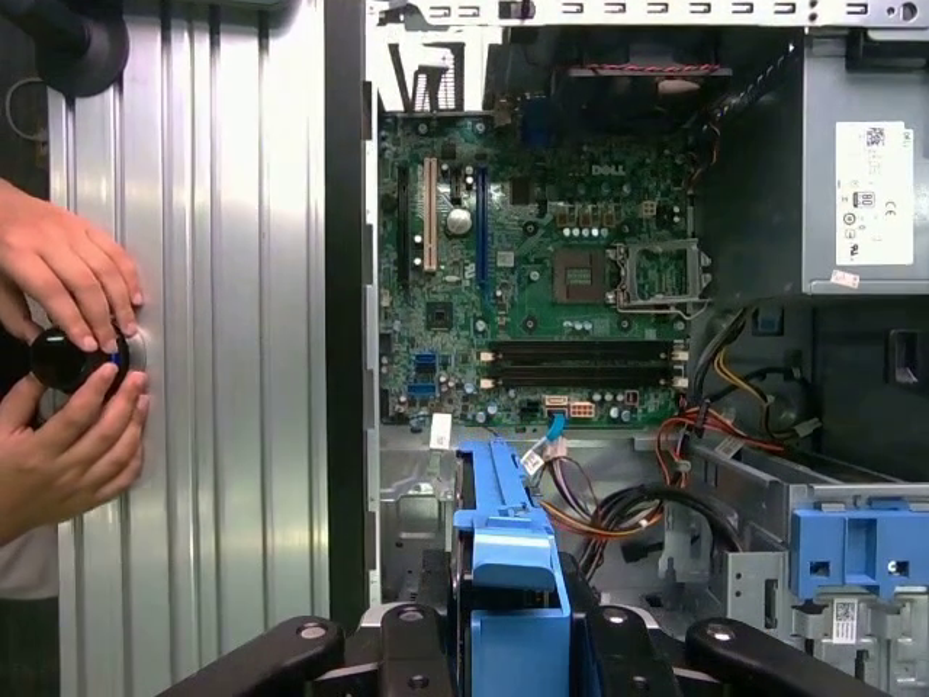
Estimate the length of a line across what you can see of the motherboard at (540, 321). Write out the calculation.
Real size ≈ 21.9 cm
Edge pixels: (540, 147), (540, 424)
Apparent size = 424 - 147 = 277 px
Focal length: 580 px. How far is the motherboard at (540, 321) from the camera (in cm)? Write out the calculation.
Depth = focal length · real size / apparent size = 580 · 21.9 / 277 = 45.9 cm
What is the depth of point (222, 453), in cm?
47.7
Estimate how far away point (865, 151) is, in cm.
31.1
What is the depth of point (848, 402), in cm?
42.0
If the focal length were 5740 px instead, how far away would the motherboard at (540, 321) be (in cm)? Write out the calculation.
Depth = focal length · real size / apparent size = 5740 · 21.9 / 277 = 453.8 cm
